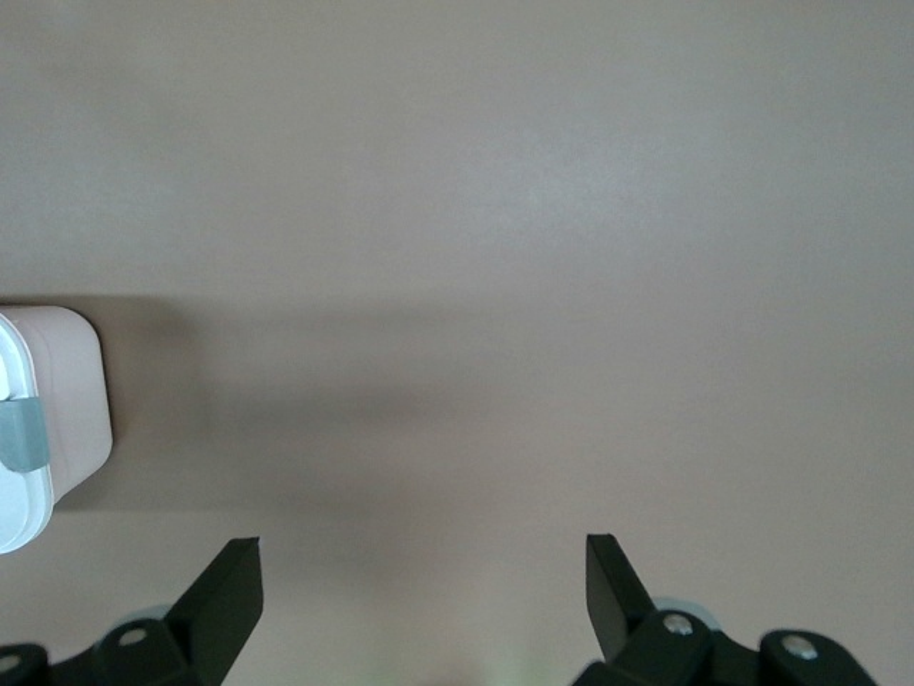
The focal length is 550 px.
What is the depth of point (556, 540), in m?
0.648
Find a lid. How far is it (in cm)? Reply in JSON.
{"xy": [26, 496], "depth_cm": 48.9}
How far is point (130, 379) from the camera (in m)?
0.628
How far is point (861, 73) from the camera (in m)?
0.544
